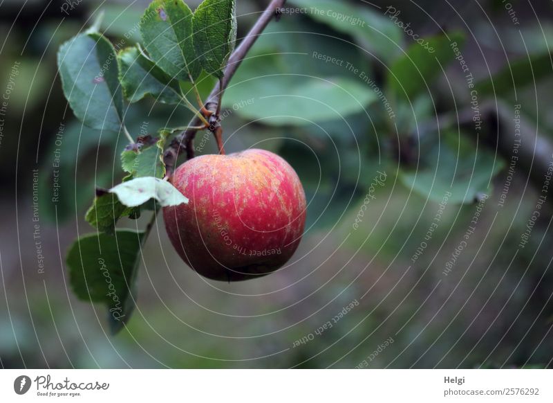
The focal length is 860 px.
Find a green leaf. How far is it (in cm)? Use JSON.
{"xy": [298, 99], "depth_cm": 57.5}
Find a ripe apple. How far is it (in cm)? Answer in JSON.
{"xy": [236, 214], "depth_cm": 38.4}
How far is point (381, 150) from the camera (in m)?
0.630
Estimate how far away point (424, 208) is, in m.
0.740
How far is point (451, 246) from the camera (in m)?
0.712
